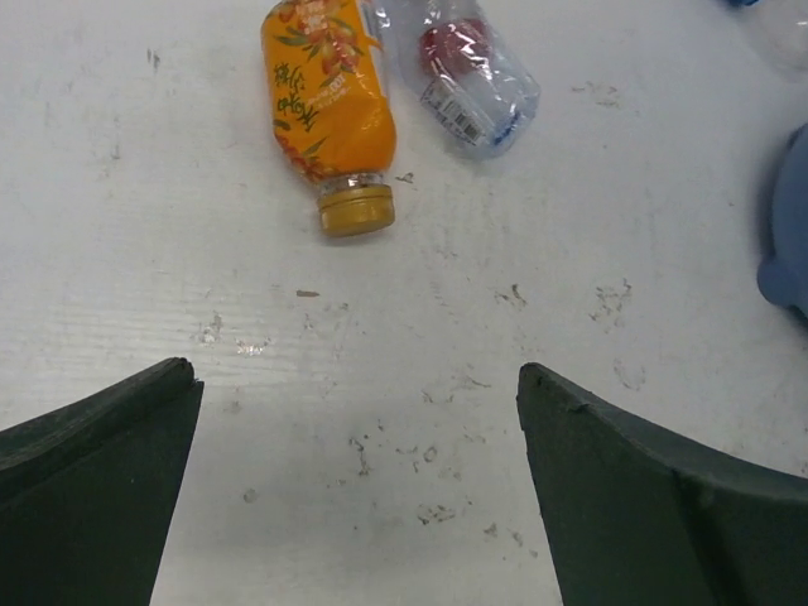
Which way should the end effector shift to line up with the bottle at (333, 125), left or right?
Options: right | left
left
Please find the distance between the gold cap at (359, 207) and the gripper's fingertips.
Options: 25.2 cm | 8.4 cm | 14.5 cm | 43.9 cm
14.5 cm
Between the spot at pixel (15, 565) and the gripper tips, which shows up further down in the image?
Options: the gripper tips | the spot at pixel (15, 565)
the spot at pixel (15, 565)
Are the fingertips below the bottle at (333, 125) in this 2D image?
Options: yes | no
yes
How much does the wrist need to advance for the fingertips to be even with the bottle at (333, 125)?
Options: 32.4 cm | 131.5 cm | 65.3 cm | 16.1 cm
16.1 cm
